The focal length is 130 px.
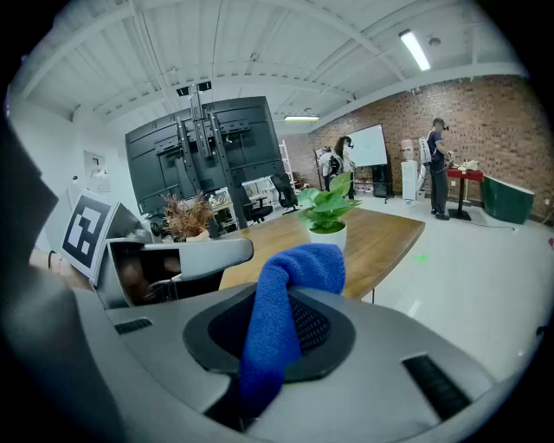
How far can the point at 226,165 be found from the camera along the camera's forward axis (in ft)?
2.466

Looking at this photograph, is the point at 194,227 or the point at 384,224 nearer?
the point at 384,224

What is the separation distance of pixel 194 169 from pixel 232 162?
271mm

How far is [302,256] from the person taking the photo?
0.105m

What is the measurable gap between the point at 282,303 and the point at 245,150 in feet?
3.290

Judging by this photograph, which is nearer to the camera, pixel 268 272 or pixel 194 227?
pixel 268 272

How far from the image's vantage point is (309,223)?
1.029 ft

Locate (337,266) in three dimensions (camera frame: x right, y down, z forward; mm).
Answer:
(55, 41, 106)

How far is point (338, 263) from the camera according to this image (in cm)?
10.7

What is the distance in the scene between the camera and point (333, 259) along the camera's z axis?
10.7 centimetres

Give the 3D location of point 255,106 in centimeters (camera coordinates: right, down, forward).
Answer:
(-15.2, -89.8, 83.3)

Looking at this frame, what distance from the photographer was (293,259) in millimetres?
104

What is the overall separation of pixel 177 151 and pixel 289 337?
107.0 centimetres

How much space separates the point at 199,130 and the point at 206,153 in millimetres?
171

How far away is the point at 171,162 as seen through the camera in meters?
0.726

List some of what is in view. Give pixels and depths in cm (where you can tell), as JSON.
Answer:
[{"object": "blue cloth", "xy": [272, 316], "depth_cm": 7.5}, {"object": "whiteboard", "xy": [368, 144]}]

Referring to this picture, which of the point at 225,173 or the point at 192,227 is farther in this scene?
the point at 225,173

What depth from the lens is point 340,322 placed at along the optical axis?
0.161 feet
